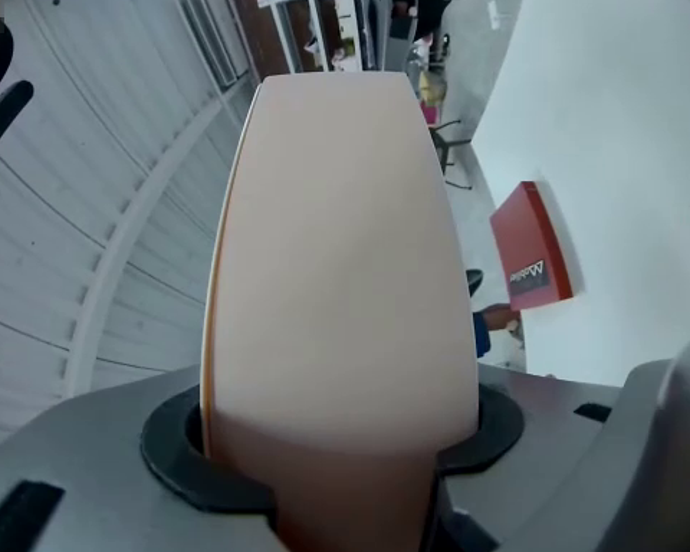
Prompt: Depth estimate for point (368, 59), please. I need it in m. A rough figure will do. Digits only.
Response: 1.9

Prompt: Depth reading at point (505, 217), in m? A rough figure will do. Digits only.
Response: 0.5

Prompt: What's the distance between point (145, 193) and point (476, 114), in m? A rough figure will do. Digits only.
Response: 3.1

Prompt: Let me know whether point (145, 193) is farther from the camera than 3 m. True or false?
Response: False

Prompt: Check: point (476, 114) nearer than 0.7 m to camera? True or false?
Response: False

Prompt: Range to point (158, 170), in m? A rough figure will do. Digits only.
Response: 1.4

